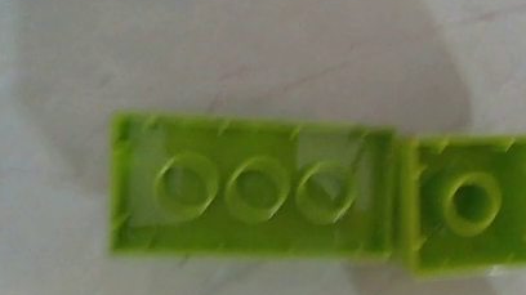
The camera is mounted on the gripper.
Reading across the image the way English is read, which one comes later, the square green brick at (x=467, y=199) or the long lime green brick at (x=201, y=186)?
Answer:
The square green brick.
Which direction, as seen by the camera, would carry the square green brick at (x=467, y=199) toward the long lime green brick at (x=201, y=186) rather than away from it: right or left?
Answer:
Left.
